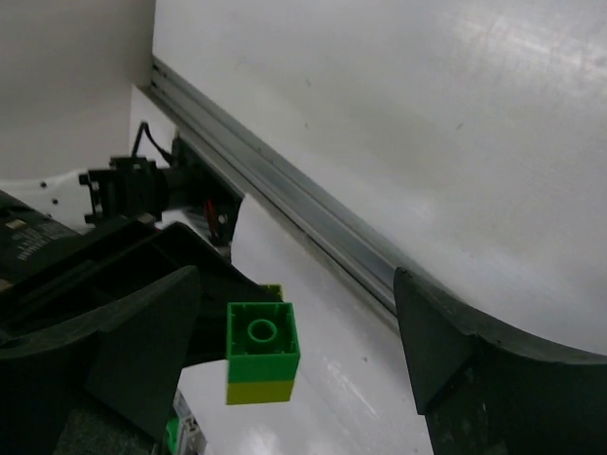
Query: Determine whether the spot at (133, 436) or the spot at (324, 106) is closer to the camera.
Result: the spot at (133, 436)
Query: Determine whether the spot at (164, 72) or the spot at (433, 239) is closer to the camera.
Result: the spot at (433, 239)
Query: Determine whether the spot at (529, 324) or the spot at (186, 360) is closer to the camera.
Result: the spot at (186, 360)
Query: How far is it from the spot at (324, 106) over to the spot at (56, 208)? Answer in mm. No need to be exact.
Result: 320mm
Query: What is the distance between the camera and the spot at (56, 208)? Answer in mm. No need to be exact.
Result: 432mm
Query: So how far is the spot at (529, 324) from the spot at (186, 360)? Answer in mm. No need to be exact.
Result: 215mm
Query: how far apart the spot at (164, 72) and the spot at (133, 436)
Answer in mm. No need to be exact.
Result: 670mm
